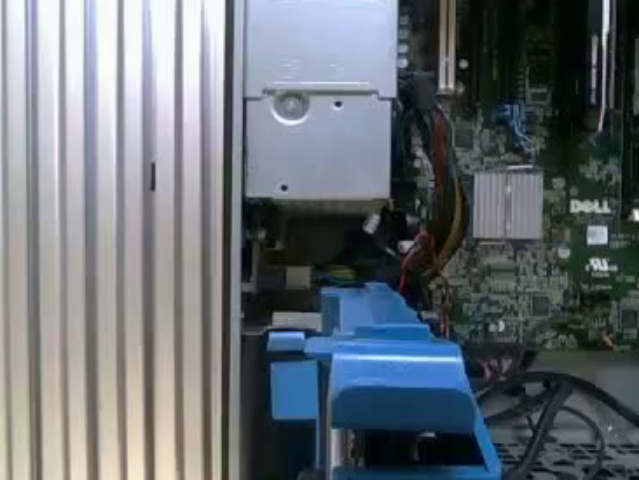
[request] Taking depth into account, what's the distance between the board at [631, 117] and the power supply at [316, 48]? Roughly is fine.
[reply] About 0.23m
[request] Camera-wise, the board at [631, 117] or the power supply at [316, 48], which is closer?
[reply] The power supply
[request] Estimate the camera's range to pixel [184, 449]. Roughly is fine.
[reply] About 0.45m
